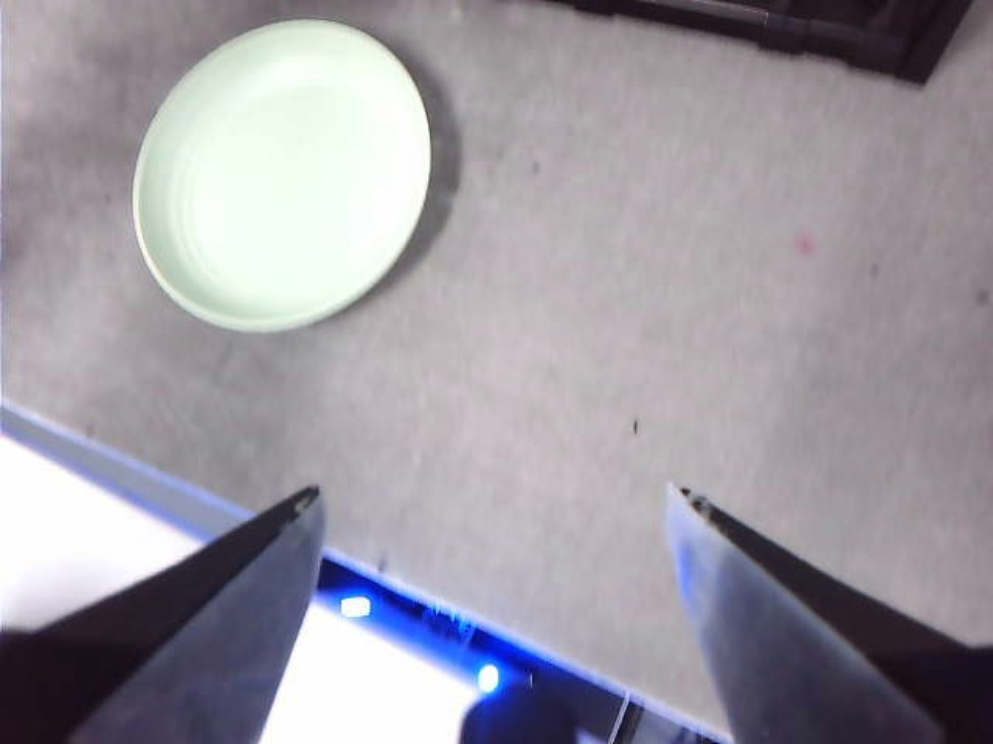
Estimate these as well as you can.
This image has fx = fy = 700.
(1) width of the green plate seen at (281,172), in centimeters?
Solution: 20.2 cm
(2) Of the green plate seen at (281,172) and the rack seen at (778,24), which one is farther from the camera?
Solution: The green plate
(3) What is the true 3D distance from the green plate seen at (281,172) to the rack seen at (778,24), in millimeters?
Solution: 310 mm
